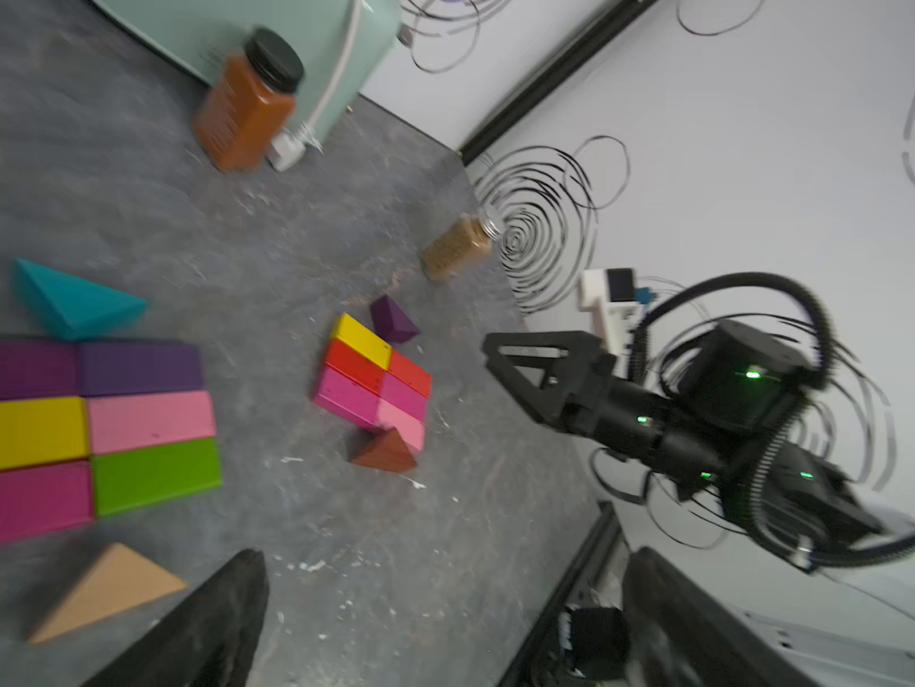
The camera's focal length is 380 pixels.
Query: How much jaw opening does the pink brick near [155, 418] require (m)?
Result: Approximately 0.028 metres.
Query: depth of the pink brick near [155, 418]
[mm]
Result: Roughly 226 millimetres.
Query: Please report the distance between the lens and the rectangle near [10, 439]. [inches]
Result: About 7.1 inches from the camera.
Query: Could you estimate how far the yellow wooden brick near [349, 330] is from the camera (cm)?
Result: I'd say 36.8 centimetres.
